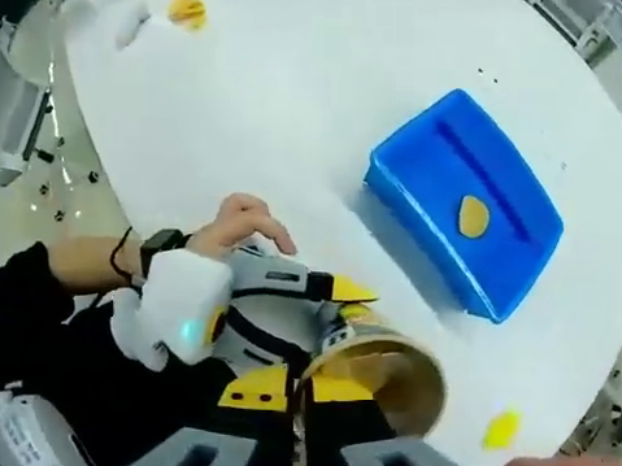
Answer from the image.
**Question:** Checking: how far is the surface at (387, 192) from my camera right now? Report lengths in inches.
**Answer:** 11

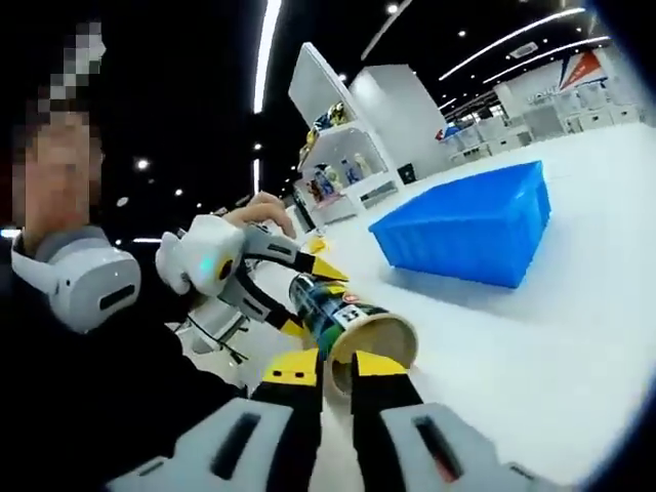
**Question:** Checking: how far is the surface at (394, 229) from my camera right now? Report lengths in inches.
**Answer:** 11

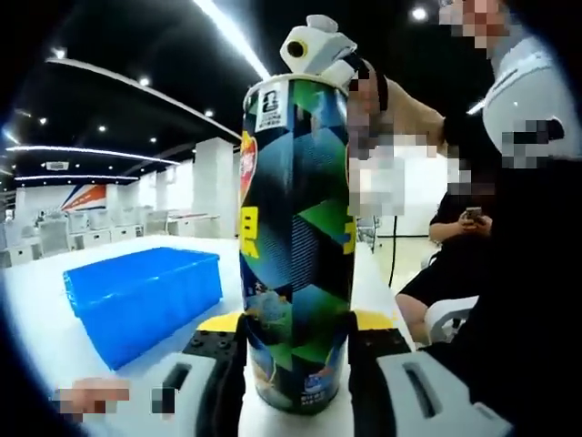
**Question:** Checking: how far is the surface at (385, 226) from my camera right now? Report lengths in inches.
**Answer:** 161

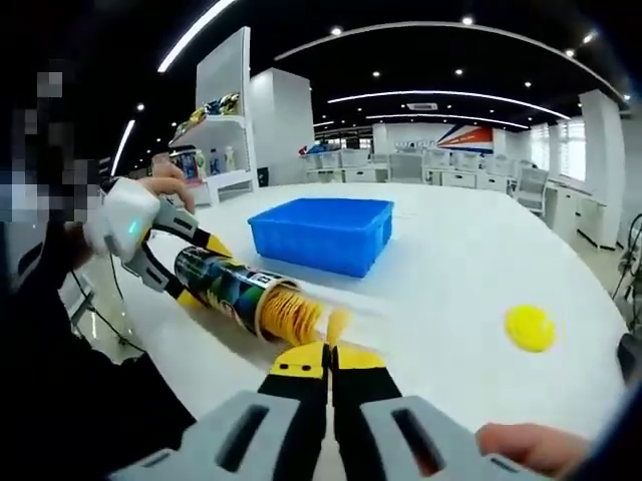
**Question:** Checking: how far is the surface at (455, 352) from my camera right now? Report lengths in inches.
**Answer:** 6

